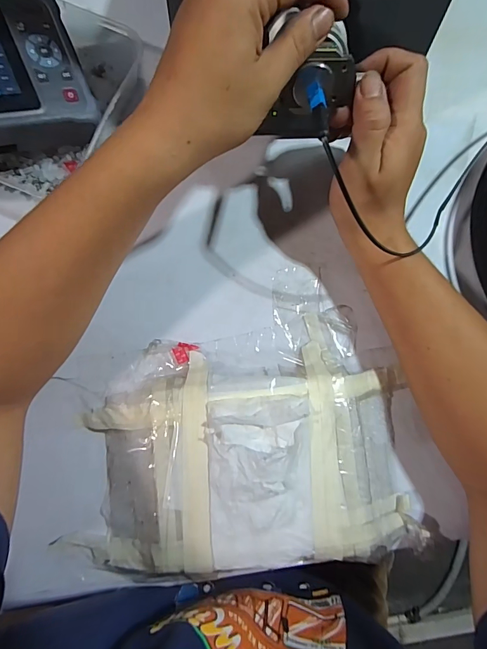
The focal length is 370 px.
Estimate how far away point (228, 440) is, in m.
0.272
